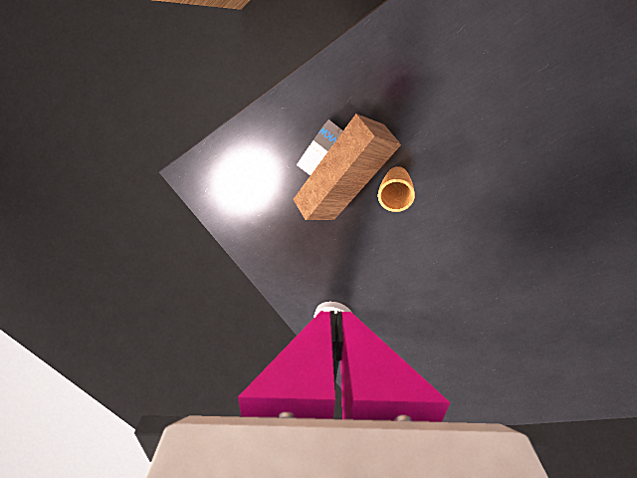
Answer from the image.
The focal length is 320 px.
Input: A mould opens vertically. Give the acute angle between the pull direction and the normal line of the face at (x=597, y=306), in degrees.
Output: Roughly 0°
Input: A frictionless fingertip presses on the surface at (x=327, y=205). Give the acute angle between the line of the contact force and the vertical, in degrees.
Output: Roughly 51°
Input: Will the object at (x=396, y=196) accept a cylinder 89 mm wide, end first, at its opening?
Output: No
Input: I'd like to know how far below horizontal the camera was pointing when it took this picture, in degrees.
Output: Roughly 54°
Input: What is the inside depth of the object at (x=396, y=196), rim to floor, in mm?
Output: Roughly 65 mm
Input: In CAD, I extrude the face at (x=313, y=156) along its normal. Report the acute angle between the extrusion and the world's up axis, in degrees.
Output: Roughly 0°
